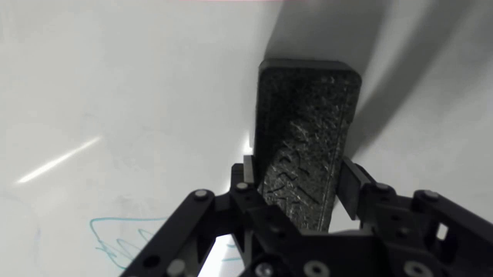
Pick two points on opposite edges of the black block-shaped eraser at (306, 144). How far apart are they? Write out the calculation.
Real span ≈ 4.9 cm
Edge pixels: (254, 140), (343, 148)
Apparent span = sqrt((343 - 254)^2 + (148 - 140)^2) = 89 px
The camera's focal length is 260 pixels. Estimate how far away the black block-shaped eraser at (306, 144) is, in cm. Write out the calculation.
Depth = focal length * real span / apparent span = 260 * 4.9 / 89 = 14.3 cm
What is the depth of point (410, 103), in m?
0.157
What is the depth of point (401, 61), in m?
0.148
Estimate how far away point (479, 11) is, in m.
0.132
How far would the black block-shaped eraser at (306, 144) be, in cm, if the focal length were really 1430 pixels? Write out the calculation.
Depth = focal length * real span / apparent span = 1430 * 4.9 / 89 = 78.7 cm
